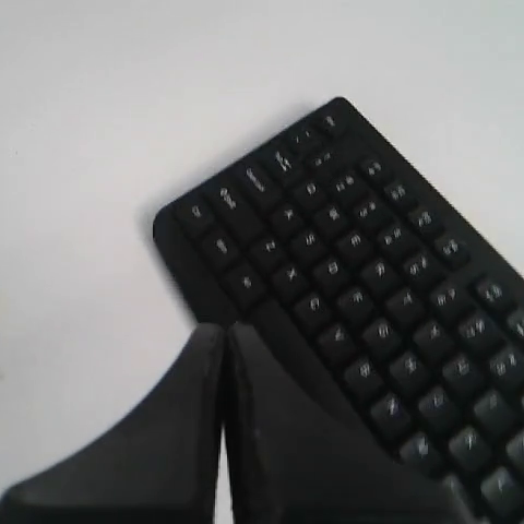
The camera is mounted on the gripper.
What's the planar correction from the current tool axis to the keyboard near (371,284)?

3.0 in right, 1.6 in down

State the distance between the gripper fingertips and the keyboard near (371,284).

roughly 6.6 in

